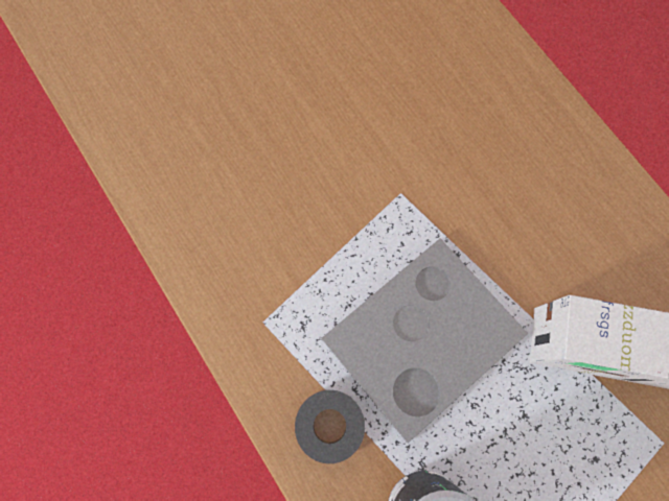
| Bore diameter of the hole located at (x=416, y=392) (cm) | 5 |
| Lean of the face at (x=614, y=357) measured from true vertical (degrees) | 90 |
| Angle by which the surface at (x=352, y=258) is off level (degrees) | 0 |
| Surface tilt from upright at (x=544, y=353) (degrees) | 0 |
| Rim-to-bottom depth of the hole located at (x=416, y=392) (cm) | 1 |
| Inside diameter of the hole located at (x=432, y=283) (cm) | 4 |
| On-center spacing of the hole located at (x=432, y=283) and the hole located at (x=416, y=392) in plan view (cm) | 11 |
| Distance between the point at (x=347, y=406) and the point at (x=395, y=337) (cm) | 8 |
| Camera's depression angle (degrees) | 76 |
